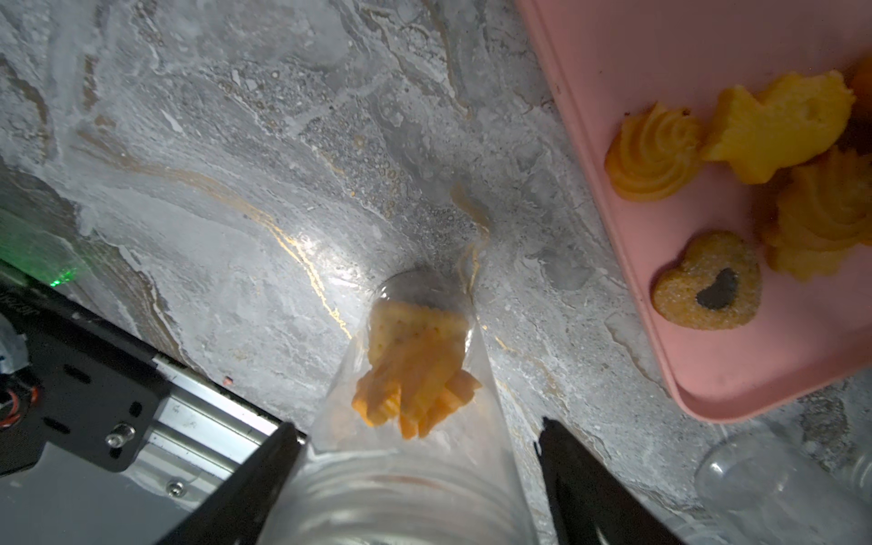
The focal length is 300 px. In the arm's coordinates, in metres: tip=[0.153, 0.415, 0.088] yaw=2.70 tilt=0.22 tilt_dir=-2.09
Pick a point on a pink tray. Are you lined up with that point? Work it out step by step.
Pink tray: at (625, 53)
Going straight down, the gripper lands at: (422, 326)
Error right in the picture ≈ 0.088 m
Error up in the picture ≈ 0.126 m
Picture right, in the arm's axes = (cos(yaw), sin(yaw)) = (cos(2.70), sin(2.70)) = (-0.904, 0.427)
Picture up, in the arm's axes = (-sin(yaw), cos(yaw)) = (-0.427, -0.904)
Move = error right × picture right + error up × picture up = 0.088 × (-0.904, 0.427) + 0.126 × (-0.427, -0.904) = (-0.133, -0.076) m
New position = tip + move = (0.153, 0.415) + (-0.133, -0.076) = (0.020, 0.339) m
Length of the move = √((-0.133)² + (-0.076)²) = 0.153 m
Lined up (within 0.02 m)? 0.153 ≥ 0.02, so no
